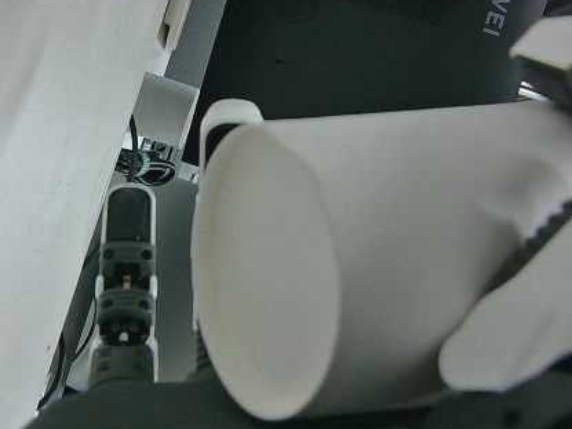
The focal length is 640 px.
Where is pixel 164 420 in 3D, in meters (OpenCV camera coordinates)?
(-0.018, 0.031, 0.096)

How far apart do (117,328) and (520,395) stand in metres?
0.140

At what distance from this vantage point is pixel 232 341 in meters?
0.115

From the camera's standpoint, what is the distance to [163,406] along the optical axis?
99mm

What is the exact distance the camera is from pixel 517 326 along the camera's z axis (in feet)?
0.311

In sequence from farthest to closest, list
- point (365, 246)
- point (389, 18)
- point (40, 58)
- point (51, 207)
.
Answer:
1. point (389, 18)
2. point (51, 207)
3. point (40, 58)
4. point (365, 246)

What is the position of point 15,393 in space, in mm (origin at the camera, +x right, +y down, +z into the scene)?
(-162, 108, 380)

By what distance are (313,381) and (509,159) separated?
48 millimetres

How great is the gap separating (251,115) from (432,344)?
8.9cm

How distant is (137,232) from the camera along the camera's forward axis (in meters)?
0.249

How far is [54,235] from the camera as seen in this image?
13.52 inches

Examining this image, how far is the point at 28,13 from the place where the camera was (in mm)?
205

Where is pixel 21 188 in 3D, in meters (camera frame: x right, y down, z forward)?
(-0.110, -0.011, 0.259)

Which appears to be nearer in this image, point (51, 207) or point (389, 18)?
point (51, 207)

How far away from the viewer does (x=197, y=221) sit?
12.2 centimetres

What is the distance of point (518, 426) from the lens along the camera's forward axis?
8.0 cm

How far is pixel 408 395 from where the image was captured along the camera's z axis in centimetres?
10.4

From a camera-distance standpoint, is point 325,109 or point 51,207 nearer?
point 51,207

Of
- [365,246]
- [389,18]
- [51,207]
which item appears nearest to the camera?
[365,246]

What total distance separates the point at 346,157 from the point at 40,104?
18.2 centimetres

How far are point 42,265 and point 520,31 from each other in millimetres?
527

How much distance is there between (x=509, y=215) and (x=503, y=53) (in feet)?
1.966
